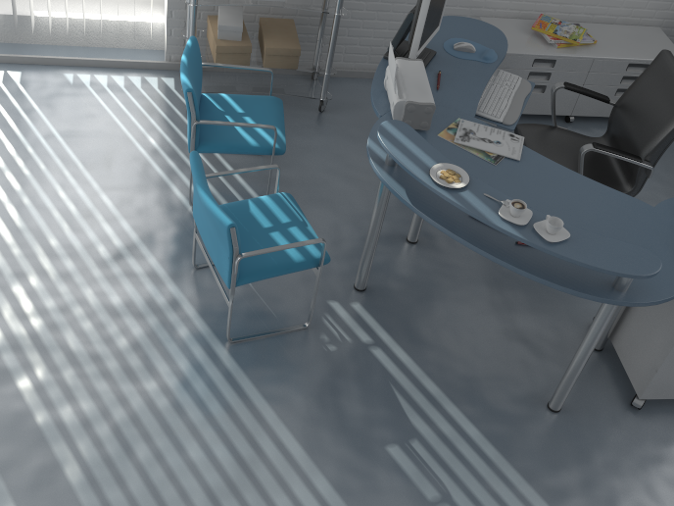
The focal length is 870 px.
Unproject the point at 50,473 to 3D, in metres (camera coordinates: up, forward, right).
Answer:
(-0.83, 3.22, -1.08)

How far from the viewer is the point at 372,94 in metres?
4.10

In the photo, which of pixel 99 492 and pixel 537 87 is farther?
pixel 537 87

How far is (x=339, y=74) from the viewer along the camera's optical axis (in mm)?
5614

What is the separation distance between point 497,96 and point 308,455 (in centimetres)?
202

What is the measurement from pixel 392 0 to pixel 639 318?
254 cm

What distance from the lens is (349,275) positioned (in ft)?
14.1

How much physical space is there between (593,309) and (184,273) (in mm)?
2029

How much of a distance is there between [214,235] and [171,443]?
2.82ft

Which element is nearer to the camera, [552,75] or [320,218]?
[320,218]

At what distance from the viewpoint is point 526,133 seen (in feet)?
15.3

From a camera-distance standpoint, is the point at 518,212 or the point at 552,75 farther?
the point at 552,75

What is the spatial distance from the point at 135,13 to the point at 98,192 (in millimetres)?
1561

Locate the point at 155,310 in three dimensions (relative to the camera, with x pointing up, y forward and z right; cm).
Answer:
(-26, 391, -83)

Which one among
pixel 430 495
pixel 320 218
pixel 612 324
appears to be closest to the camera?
pixel 430 495

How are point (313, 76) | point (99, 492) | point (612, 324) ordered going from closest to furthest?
point (99, 492) < point (612, 324) < point (313, 76)

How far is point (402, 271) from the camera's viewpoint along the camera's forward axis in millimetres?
4370

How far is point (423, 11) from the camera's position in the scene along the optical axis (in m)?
4.05

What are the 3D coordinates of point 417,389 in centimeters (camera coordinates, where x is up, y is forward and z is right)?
(-60, 382, 35)

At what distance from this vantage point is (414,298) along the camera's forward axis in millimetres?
4239

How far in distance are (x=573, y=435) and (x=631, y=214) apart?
0.98 m

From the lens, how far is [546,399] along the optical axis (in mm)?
3900

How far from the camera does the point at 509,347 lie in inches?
161
